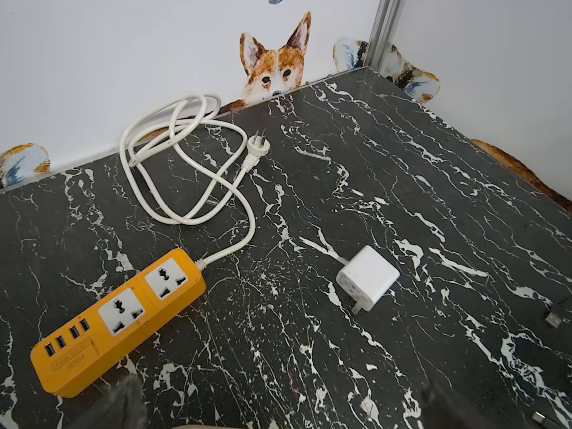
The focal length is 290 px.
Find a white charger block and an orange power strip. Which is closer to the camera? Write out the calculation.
White charger block: at (368, 277), depth ≈ 32.1 cm
Orange power strip: at (117, 322), depth ≈ 27.7 cm
Comparison: 27.7 < 32.1
Closer: orange power strip
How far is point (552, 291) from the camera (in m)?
0.359
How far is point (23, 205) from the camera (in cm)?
37.5
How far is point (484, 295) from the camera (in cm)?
35.0
